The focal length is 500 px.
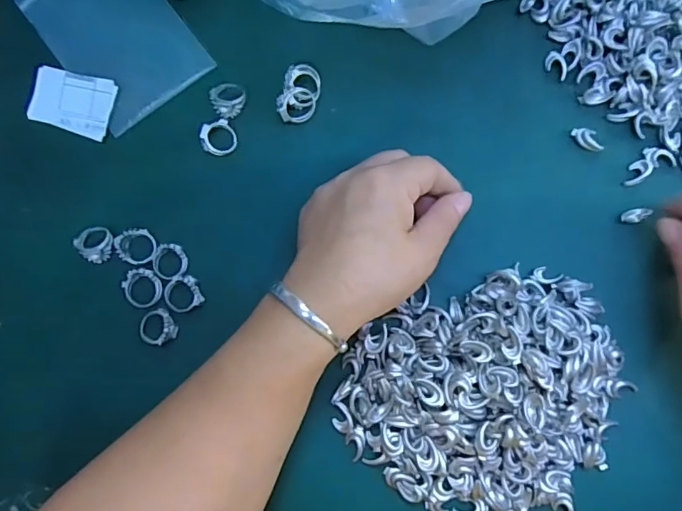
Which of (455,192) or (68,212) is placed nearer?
(455,192)

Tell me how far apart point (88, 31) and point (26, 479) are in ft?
0.931

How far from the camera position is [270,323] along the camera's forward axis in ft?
0.806

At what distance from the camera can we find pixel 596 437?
274 mm

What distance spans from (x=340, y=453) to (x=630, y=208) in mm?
234

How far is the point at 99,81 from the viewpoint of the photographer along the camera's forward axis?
13.21 inches

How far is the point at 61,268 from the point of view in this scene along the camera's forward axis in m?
0.310

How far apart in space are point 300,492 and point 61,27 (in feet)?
1.096

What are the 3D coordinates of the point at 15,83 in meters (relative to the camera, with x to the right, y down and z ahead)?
(-0.206, -0.108, 0.339)

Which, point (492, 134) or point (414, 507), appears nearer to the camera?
point (414, 507)

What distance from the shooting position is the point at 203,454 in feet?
0.760

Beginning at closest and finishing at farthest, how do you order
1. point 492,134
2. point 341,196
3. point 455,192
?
point 341,196
point 455,192
point 492,134

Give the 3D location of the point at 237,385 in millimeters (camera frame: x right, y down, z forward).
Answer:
(-49, 62, 237)

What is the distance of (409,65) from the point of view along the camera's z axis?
325 mm

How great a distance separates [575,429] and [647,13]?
257 mm

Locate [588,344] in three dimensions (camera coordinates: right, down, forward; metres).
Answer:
(0.141, 0.051, 0.272)

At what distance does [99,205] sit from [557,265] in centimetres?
29.1

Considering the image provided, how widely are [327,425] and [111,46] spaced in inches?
10.90

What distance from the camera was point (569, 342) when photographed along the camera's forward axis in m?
0.264

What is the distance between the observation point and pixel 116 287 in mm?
312

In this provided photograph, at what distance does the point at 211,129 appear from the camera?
32.3cm

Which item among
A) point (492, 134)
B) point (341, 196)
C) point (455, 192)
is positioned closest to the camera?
point (341, 196)

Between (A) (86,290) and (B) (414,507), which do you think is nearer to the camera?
(B) (414,507)
